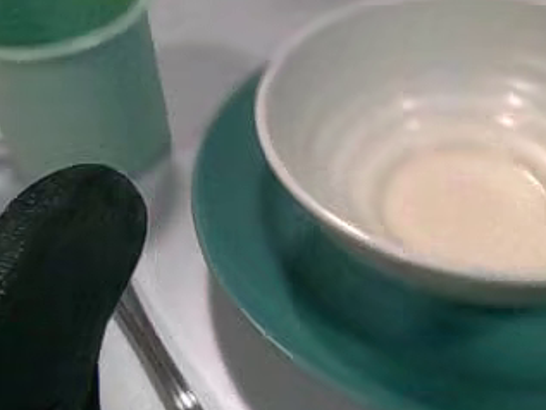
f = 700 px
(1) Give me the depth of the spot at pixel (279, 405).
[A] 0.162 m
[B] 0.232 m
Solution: [B]
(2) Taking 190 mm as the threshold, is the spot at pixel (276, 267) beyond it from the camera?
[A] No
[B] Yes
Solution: [B]
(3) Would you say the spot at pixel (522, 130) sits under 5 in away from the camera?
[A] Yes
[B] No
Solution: [B]
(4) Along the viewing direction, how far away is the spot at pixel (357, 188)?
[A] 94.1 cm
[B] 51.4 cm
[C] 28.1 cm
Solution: [C]
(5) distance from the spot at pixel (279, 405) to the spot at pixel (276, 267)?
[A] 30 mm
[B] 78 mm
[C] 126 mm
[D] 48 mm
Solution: [D]
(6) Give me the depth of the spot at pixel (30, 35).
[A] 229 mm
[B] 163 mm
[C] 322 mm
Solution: [C]
